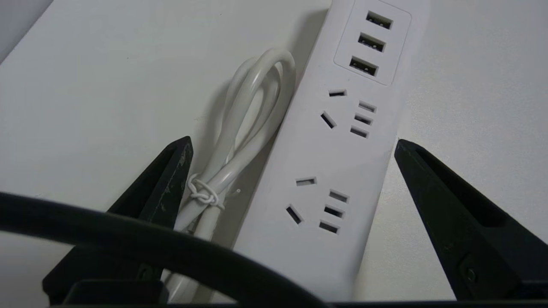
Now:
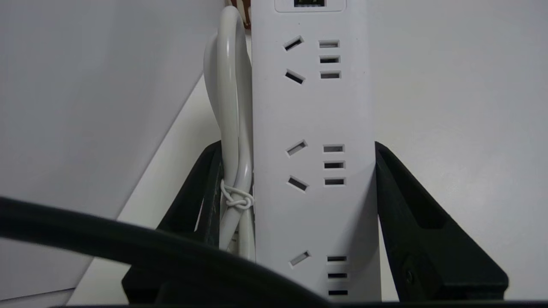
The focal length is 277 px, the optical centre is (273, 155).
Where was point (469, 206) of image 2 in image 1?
[540, 181]
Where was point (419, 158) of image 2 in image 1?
[471, 104]
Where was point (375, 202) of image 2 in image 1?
moved
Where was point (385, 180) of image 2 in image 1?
on the gripper
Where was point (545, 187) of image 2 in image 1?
out of view
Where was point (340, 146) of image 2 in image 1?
moved
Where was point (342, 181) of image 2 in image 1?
moved
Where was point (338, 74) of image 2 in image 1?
moved
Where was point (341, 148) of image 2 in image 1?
moved
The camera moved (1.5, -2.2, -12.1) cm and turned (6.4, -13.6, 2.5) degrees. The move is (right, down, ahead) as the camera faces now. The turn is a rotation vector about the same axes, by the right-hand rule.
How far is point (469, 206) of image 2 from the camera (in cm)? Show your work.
Same point in image 1: (540, 181)
Lens distortion: small
Without the rotation = (540, 181) rotated by (-6.4, 13.6, -2.5) degrees = (718, 210)
Shift in x = 718 - 469 = 249 px
Pixels from centre = 718 - 273 = 445 px
Depth = (focal length * move right - pixels from centre * move ahead) / shift = (277 * 1.5 - 445 * (-12.1)) / 249 = (415.5 - (-5384.5)) / 249 = 5800 / 249 = 23.3 cm
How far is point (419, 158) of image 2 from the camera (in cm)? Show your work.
Same point in image 1: (471, 104)
Lens distortion: small
Without the rotation = (471, 104) rotated by (-6.4, 13.6, -2.5) degrees = (585, 115)
Shift in x = 585 - 419 = 166 px
Pixels from centre = 585 - 273 = 312 px
Depth = (focal length * move right - pixels from centre * move ahead) / shift = (277 * 1.5 - 312 * (-12.1)) / 166 = (415.5 - (-3775.2)) / 166 = 4190.7 / 166 = 25.2 cm
